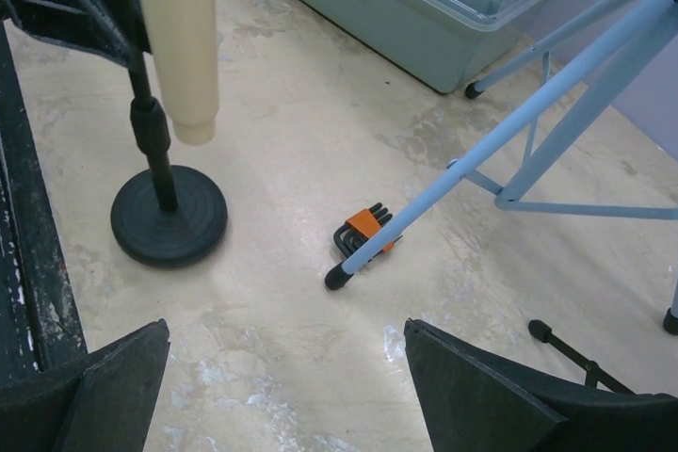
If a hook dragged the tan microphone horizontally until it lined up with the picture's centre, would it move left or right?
right
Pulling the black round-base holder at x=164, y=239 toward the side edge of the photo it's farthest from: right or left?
right
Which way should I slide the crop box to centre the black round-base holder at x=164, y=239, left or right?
left
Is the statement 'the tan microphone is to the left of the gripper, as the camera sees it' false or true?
true
